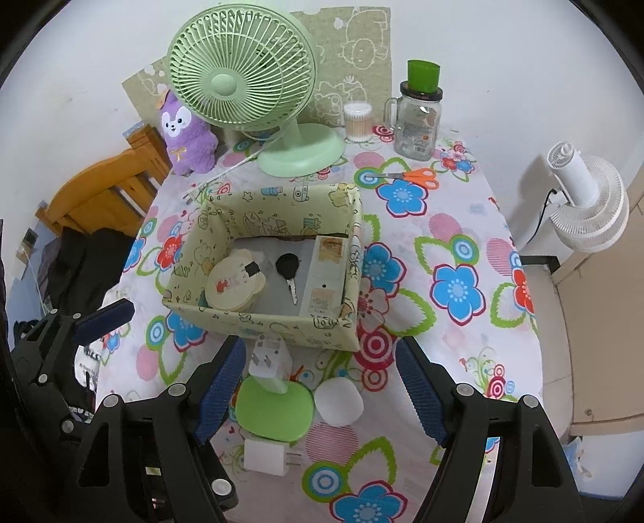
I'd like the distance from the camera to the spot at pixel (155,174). 53.2 centimetres
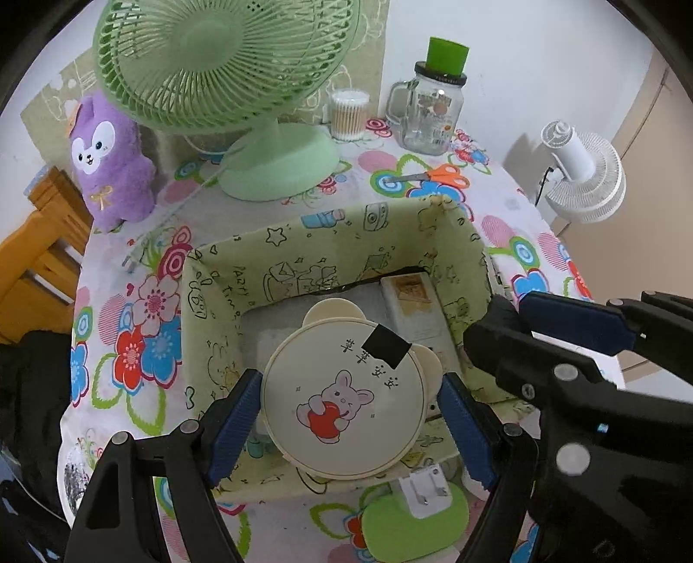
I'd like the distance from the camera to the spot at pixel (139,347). 21.5 centimetres
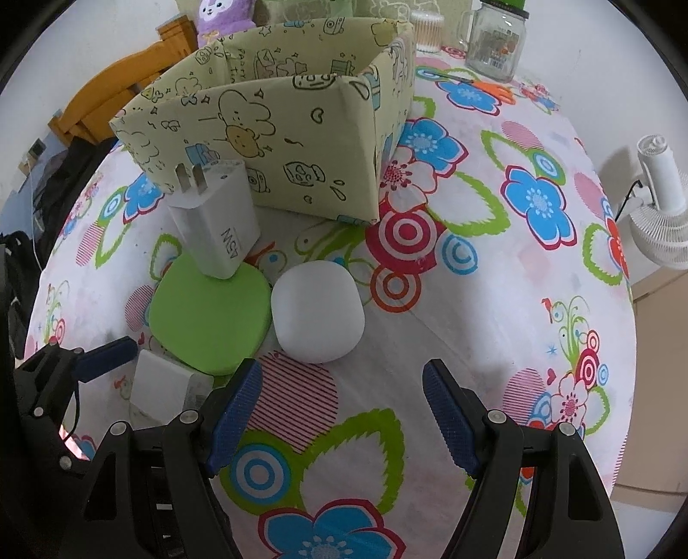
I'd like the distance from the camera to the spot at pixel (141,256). 17.6 centimetres
